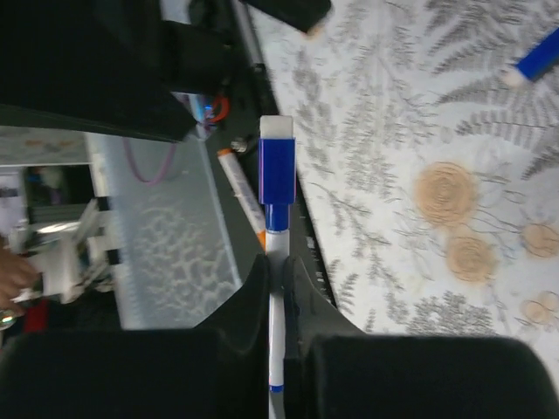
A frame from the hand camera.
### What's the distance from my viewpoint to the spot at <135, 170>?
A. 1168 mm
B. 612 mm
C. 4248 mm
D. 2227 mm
B

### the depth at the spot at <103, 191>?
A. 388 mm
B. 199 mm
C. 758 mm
C

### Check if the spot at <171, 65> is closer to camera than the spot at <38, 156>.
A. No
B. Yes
B

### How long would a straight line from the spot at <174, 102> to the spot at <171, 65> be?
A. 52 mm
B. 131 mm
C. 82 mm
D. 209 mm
D

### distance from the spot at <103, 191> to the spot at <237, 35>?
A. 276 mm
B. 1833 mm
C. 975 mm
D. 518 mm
D

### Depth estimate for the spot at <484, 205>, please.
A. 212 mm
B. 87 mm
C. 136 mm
A

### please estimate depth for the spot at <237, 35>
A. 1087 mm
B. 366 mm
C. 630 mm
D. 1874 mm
B

